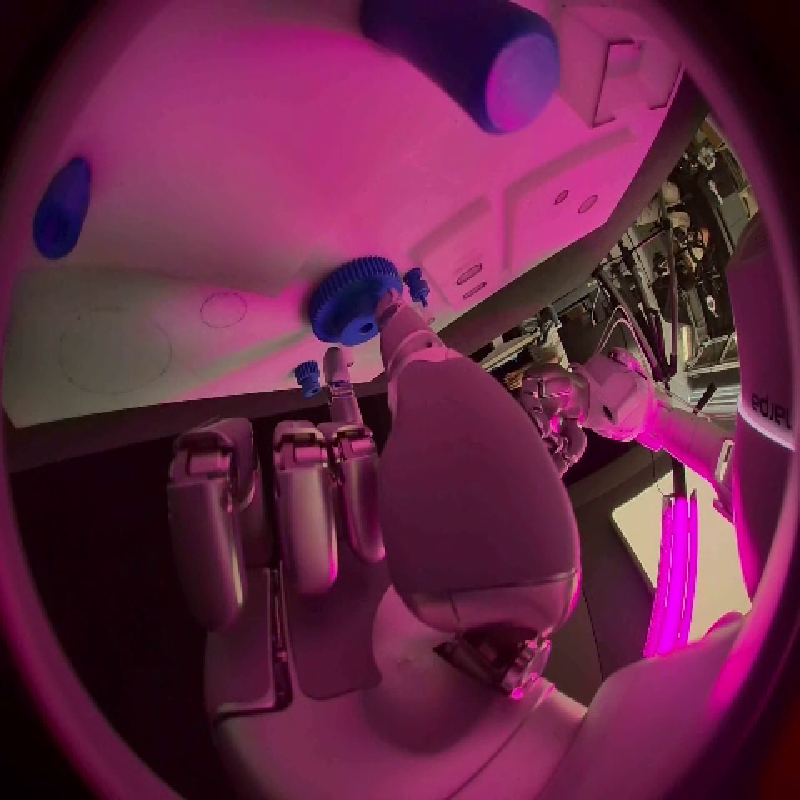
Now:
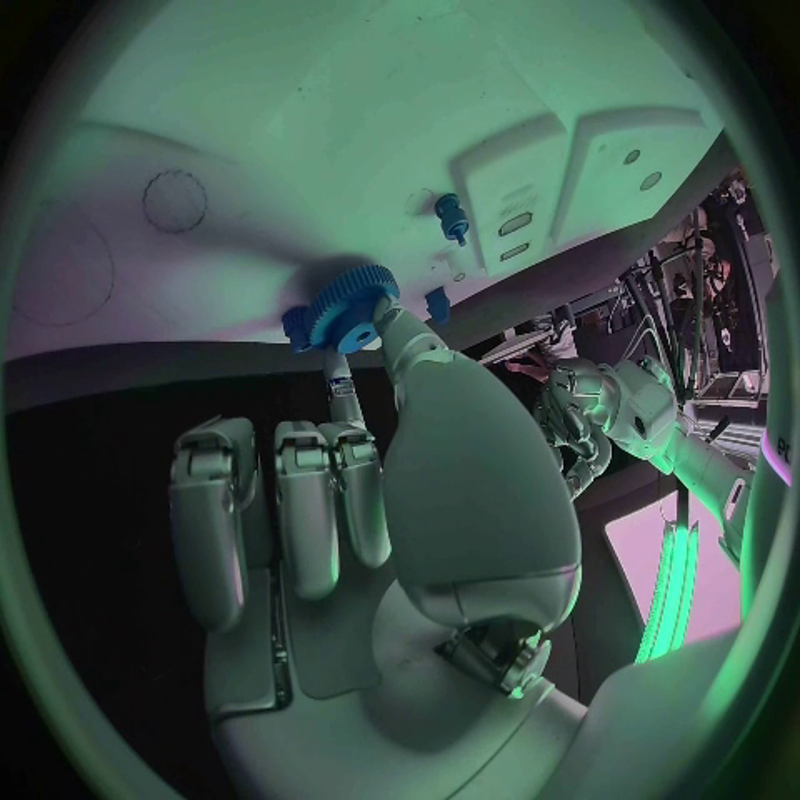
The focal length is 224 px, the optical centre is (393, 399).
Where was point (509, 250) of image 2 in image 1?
[469, 291]
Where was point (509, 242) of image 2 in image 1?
[467, 286]
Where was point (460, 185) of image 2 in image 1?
[420, 264]
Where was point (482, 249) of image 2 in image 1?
[446, 296]
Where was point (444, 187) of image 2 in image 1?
[408, 266]
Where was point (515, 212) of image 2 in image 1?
[467, 267]
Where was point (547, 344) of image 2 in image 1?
[535, 345]
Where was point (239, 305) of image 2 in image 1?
[264, 366]
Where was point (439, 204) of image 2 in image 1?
[406, 277]
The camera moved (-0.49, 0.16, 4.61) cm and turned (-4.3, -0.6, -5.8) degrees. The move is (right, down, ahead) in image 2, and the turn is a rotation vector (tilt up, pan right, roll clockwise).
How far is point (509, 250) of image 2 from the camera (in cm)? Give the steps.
In image 1: (469, 291)
Lens distortion: too large to triangulate
Depth by eye ≈ 14.5 cm
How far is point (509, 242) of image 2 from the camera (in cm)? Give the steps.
In image 1: (467, 286)
Lens distortion: too large to triangulate
Depth by eye ≈ 13.4 cm
